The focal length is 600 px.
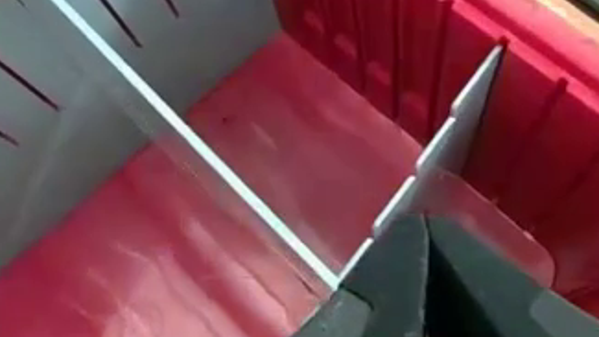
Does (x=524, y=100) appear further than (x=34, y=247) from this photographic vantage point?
No

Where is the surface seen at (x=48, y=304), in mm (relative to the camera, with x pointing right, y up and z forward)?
(-173, -95, 446)

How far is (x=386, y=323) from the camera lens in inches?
2.59

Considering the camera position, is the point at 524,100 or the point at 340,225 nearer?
the point at 524,100

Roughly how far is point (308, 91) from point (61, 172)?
0.184 m

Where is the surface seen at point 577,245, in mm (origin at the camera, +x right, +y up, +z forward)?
(165, -46, 341)

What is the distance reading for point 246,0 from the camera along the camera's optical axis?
440 millimetres

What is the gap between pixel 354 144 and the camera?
0.445 metres

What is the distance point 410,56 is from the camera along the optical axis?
348mm

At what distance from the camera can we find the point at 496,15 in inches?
10.46

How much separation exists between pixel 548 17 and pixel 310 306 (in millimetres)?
250

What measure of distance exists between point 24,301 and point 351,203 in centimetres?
24.0

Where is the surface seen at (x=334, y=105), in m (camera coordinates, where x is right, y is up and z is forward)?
(0.028, 0.048, 0.457)

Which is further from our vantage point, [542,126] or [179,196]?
[179,196]

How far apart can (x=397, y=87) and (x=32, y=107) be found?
227 mm

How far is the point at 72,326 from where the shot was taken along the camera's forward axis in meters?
0.438

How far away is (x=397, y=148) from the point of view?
1.444ft

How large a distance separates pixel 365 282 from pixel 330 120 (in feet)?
1.250

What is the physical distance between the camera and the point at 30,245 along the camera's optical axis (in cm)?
46.0

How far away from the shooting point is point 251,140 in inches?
18.08

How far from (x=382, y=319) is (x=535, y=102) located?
0.790 ft
